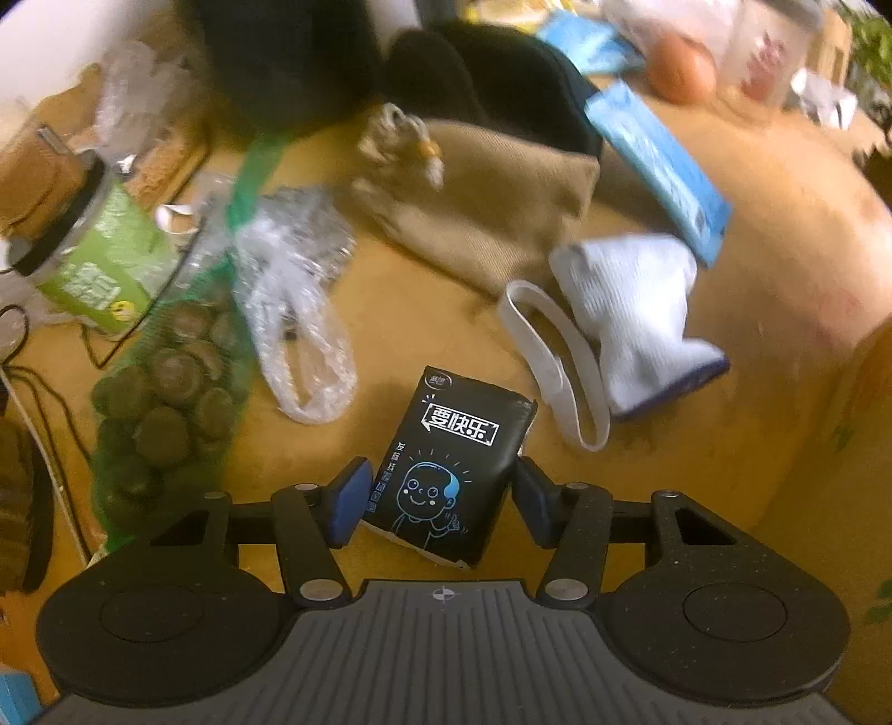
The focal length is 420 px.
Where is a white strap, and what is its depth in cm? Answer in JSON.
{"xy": [551, 357], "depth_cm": 18.9}
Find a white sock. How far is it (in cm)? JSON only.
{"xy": [636, 312], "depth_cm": 16.2}
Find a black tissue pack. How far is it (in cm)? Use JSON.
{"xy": [446, 468], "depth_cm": 14.1}
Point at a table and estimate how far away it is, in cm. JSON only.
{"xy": [781, 278], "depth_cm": 20.9}
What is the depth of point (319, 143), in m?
0.29
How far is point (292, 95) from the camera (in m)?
0.25
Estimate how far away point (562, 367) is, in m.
0.19
